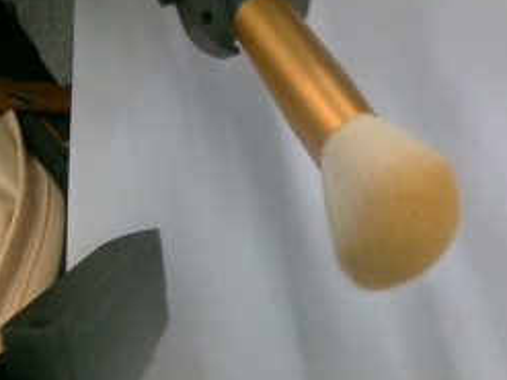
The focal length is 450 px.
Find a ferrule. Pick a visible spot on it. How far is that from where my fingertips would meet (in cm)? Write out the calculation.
Where the fingertips would meet: at (350, 247), depth ≈ 11.2 cm
Ferrule: at (296, 62), depth ≈ 10.7 cm
Forward = object depth − fingertip depth = 10.7 − 11.2 = -0.5 cm
Right of the fingertips ≈ -1.3 cm
Down from the fingertips ≈ -4.5 cm
Total distance = √(forward² + right² + down²) = √((-0.5)² + (-1.3)² + (-4.5)²) = 4.7 cm
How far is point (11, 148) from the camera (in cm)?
26.6
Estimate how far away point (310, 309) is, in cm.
17.4
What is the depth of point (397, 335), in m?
0.168
